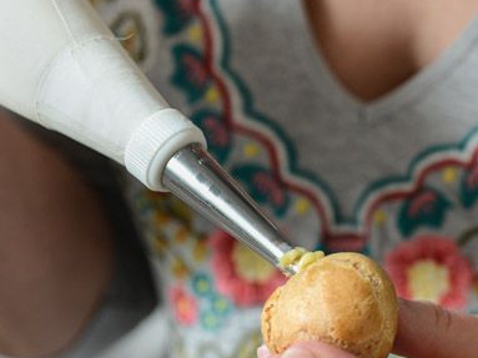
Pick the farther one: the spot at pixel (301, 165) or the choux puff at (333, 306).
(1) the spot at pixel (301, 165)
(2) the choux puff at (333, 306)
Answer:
1
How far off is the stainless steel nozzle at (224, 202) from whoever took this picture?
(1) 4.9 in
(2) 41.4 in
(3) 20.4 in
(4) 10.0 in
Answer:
3
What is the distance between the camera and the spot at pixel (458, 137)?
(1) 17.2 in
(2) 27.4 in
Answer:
2
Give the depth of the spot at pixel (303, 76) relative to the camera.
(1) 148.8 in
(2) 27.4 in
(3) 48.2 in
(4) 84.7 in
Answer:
2
